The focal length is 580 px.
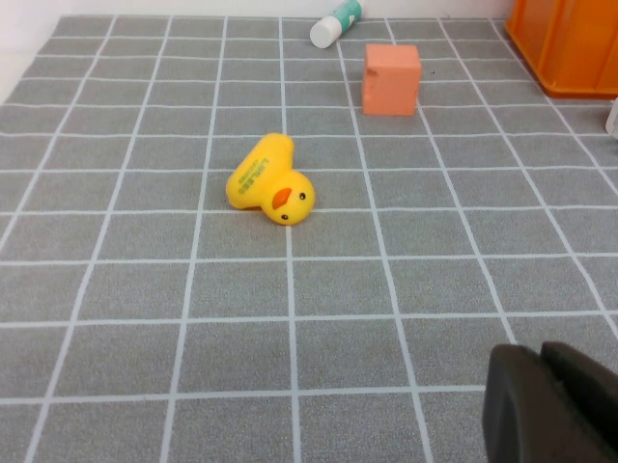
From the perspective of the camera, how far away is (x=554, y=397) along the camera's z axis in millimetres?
89

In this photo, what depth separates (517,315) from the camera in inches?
10.83

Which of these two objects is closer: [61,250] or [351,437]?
[351,437]

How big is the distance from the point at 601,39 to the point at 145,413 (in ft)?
1.269

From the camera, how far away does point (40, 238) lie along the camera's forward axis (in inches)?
12.18

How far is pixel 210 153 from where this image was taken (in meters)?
0.372

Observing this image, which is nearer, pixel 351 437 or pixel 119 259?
pixel 351 437

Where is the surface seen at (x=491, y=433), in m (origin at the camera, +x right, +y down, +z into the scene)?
(0.034, 0.035, 0.109)

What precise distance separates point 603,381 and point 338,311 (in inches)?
7.28

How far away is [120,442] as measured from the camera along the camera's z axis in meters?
0.225

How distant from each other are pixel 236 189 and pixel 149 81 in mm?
179

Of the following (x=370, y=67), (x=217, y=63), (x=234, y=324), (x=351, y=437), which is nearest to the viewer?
(x=351, y=437)

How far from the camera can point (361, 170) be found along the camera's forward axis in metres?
0.361

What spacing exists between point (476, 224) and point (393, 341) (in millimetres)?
100

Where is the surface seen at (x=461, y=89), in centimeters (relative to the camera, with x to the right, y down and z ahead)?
(11.7, -11.8, 44.4)

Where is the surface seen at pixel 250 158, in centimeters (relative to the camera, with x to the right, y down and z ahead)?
(-3.0, -4.6, 31.4)

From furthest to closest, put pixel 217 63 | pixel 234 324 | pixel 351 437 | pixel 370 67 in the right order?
pixel 217 63 → pixel 370 67 → pixel 234 324 → pixel 351 437

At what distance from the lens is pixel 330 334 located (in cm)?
26.5

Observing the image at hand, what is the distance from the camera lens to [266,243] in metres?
0.310

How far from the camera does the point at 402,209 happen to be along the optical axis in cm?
33.3

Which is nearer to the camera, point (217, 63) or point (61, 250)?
point (61, 250)

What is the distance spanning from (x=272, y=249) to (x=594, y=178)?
0.671 ft

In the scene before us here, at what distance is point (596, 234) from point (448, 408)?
0.483 feet
